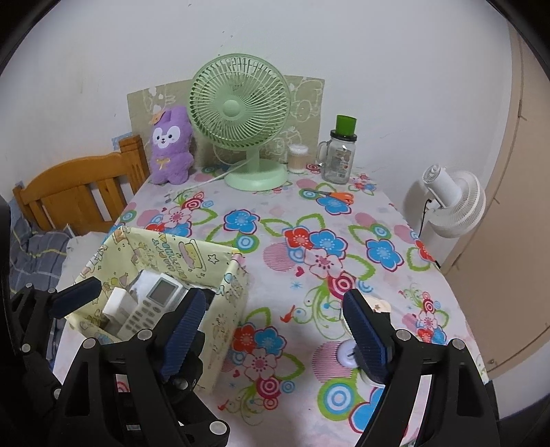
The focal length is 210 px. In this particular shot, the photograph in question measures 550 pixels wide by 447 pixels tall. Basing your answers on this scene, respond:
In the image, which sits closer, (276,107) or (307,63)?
(276,107)

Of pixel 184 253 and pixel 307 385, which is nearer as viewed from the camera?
pixel 307 385

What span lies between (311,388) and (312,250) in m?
0.226

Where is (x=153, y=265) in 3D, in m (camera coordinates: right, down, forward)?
(-0.179, 0.046, 0.280)

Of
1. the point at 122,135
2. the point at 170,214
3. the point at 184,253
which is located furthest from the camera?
the point at 122,135

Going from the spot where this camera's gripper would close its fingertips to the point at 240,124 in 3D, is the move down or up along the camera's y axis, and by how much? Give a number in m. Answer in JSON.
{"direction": "up", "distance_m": 0.252}

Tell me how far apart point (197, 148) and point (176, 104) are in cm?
16.0

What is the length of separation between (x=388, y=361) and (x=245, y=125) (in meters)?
0.415

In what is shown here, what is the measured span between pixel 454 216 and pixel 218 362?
2.648 ft

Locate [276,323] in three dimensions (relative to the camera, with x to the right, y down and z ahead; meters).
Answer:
(0.005, 0.116, 0.263)

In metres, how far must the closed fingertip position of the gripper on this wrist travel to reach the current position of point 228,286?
0.082

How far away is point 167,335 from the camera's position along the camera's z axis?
7.2 cm

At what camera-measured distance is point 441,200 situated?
58.6 cm

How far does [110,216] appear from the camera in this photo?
680mm

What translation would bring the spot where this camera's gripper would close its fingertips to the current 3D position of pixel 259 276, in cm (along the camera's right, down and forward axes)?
(-2.3, 2.6, 19.2)

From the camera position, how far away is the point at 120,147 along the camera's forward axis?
0.488 metres

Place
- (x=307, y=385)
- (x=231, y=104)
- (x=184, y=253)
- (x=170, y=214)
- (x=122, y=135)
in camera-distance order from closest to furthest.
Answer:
(x=307, y=385), (x=184, y=253), (x=231, y=104), (x=170, y=214), (x=122, y=135)

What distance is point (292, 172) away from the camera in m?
0.593

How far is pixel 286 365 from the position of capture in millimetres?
219

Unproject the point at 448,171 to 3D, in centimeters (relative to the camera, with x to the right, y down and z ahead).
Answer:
(78.6, -28.8, 67.1)

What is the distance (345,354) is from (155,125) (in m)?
0.668

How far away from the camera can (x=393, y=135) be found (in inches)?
23.36

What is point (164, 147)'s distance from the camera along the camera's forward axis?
1.564 ft

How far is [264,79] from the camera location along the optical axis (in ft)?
1.020

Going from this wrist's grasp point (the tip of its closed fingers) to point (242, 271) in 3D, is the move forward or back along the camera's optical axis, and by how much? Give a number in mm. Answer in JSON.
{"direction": "forward", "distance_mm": 105}

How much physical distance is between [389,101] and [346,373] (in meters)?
0.737
